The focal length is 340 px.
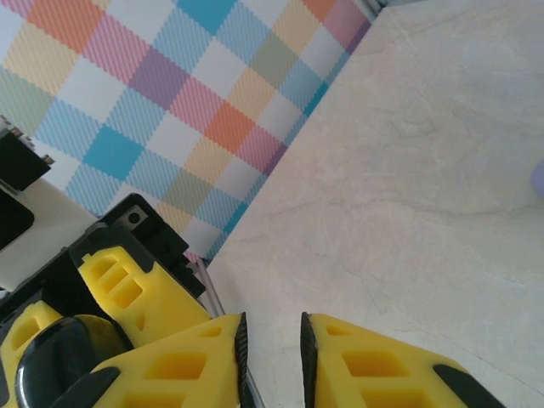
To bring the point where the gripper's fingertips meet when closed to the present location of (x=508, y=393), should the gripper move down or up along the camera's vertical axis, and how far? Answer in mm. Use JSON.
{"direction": "down", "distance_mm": 129}

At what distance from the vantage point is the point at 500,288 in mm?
327

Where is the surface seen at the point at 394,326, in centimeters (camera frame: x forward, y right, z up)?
(38.9, 14.8, -14.2)

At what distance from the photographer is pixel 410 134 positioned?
50.1 centimetres

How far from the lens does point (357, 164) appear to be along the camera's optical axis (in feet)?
1.829

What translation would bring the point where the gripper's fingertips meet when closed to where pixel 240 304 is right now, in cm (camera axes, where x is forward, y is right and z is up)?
(53.5, -5.4, -15.2)

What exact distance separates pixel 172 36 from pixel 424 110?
18.57 inches

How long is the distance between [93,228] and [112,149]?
1.842 feet

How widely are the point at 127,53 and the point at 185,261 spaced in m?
0.564

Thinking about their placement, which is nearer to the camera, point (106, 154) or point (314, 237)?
point (314, 237)

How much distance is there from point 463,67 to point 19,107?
0.728m

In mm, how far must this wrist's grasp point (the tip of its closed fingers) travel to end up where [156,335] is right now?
43

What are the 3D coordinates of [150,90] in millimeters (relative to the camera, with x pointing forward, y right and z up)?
(651, -231, 224)

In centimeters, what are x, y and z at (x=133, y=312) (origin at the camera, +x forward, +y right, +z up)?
(11.8, -4.8, -3.8)

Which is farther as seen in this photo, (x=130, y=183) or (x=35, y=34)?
(x=130, y=183)

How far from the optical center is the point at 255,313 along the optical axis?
1.923ft

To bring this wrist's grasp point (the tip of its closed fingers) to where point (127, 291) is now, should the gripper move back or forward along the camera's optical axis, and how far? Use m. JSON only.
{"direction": "forward", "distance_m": 0.034}

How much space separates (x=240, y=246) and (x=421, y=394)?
2.205ft

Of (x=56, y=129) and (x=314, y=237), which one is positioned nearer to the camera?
(x=314, y=237)

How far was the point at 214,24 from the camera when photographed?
653 mm

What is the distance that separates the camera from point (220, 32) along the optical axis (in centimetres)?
66.3

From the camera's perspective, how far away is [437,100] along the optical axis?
0.490 meters

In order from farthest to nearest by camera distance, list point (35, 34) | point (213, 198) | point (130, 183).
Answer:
point (213, 198) > point (130, 183) > point (35, 34)

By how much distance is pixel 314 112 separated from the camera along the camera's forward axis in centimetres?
73.5

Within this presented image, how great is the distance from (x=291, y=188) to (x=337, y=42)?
1.237 feet

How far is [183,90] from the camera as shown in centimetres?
67.5

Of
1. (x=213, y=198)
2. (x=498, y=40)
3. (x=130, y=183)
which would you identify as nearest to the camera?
(x=498, y=40)
